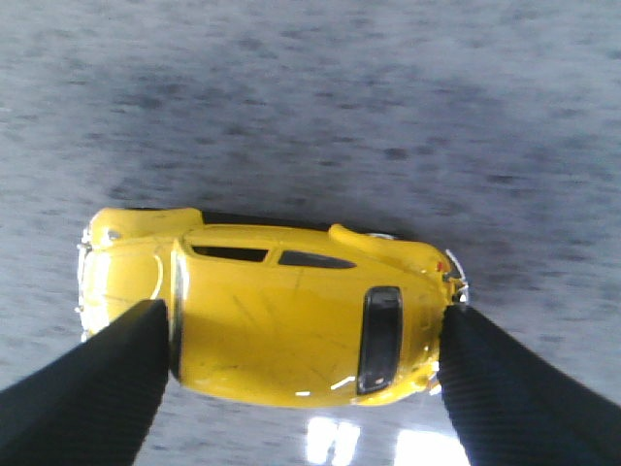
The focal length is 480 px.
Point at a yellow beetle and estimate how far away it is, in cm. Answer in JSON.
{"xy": [289, 316], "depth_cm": 10.7}
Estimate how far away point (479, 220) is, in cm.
13.6
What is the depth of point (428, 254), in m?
0.120
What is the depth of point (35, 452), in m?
0.061
